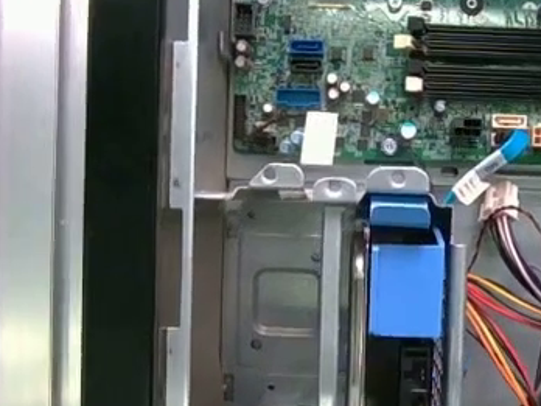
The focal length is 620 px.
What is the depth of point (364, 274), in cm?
18.1
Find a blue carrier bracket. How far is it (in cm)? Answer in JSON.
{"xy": [406, 274], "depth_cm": 17.5}
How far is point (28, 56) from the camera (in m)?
0.332
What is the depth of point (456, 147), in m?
0.314
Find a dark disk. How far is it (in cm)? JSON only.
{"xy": [471, 2], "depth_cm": 31.3}
